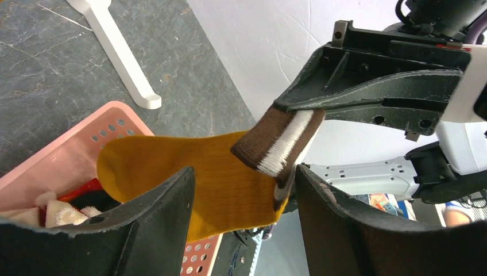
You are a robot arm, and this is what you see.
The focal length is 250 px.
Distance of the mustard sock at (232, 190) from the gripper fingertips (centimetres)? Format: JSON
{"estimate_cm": 2.1}
